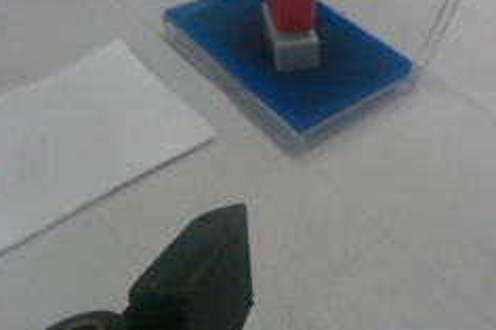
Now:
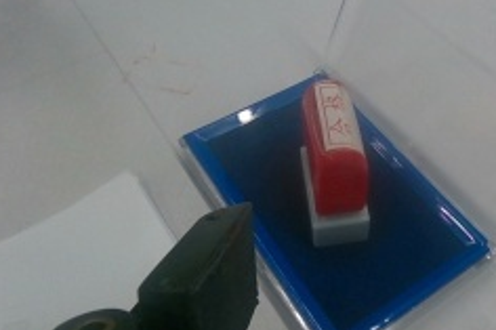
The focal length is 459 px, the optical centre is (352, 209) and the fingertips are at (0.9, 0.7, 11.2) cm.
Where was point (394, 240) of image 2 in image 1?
[338, 64]
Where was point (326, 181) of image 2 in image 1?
out of view
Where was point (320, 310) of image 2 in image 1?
[284, 105]
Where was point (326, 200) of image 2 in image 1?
[284, 14]
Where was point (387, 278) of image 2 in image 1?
[336, 86]
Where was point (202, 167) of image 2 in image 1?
[182, 31]
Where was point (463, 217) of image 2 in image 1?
[390, 47]
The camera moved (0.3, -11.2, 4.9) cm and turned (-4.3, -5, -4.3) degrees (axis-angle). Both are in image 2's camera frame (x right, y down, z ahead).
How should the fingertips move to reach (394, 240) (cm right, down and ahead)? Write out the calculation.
In image 1: (338, 64)
Lens distortion: small
Corrected for the turn = (338, 64) rotated by (4.3, 5, 4.3) degrees = (391, 26)
Parallax in y = 26 - 240 = -214 px
Pixels from centre = 26 - 209 = -183 px
Depth = (focal length * move down - pixels from centre * move ahead) / parallax = (459 * (-11.2) - (-183) * 4.9) / (-214) = (-5140.8 - (-896.7)) / (-214) = -4244.1 / (-214) = 19.8 cm
Right of the camera = (x - centre x) * depth / focal length = (394 - 352) * 19.8 / 459 = 1.8 cm
Down from the camera = (y - centre y) * depth / focal length = (240 - 209) * 19.8 / 459 = 1.3 cm
From the fingertips = (right, down, depth) - fingertips = (1.8, 1.3, 19.8) - (0.9, 0.7, 11.2) = (0.9, 0.6, 8.6) cm
Between the fingers? no
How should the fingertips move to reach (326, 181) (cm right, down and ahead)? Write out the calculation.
In image 1: out of view, so can't triangulate
Depth by eye ~ 16.6 cm
Right of the camera = (x - centre x) * depth / focal length = (326 - 352) * 16.6 / 459 = -0.9 cm
Down from the camera = (y - centre y) * depth / focal length = (181 - 209) * 16.6 / 459 = -1.0 cm
From the fingertips = (right, down, depth) - fingertips = (-0.9, -1.0, 16.6) - (0.9, 0.7, 11.2) = (-1.8, -1.7, 5.4) cm
Between the fingers? no
